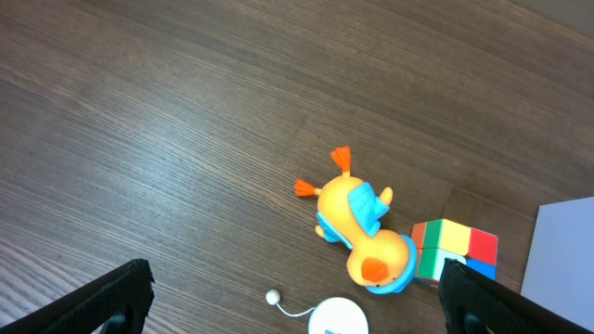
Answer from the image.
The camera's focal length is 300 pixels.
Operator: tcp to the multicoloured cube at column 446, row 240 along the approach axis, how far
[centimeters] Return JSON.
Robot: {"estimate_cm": 11.8}
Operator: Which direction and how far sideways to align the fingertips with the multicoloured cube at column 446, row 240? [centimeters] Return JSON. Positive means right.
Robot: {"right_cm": 11.9}
